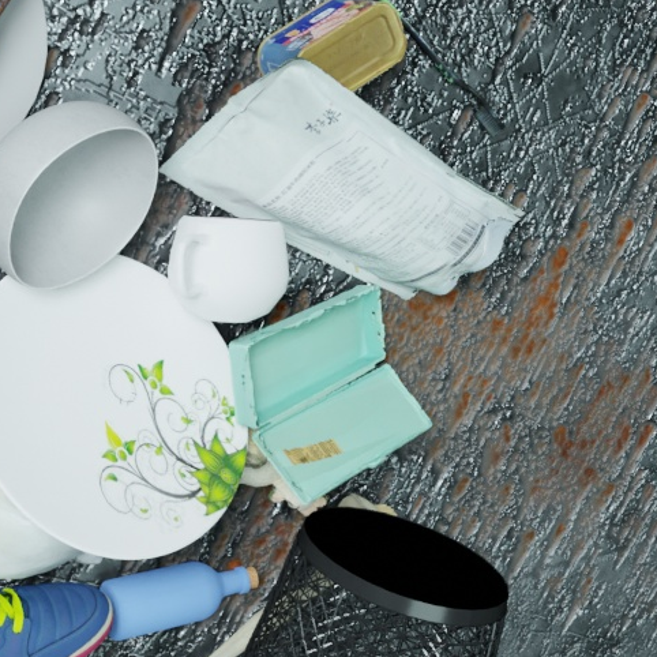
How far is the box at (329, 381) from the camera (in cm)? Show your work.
Edge pixels: (235, 417), (385, 352)
True size: about 12.7 cm
Apparent size = sqrt((385 - 235)^2 + (417 - 352)^2) = 163 px
Focal length: about 1250 px
Depth = focal length * true size / apparent size = 1250 * 12.7 / 163 = 97.4 cm
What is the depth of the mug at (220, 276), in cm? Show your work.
Edge pixels: (167, 269), (288, 269)
True size: about 8.9 cm
Apparent size = 288 - 167 = 121 px
Depth = focal length * true size / apparent size = 1250 * 8.9 / 121 = 91.9 cm
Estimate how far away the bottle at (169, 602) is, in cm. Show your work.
Edge pixels: (113, 609), (257, 579)
True size: about 12.0 cm
Apparent size = sqrt((257 - 113)^2 + (609 - 579)^2) = 147 px
Depth = focal length * true size / apparent size = 1250 * 12.0 / 147 = 102.0 cm
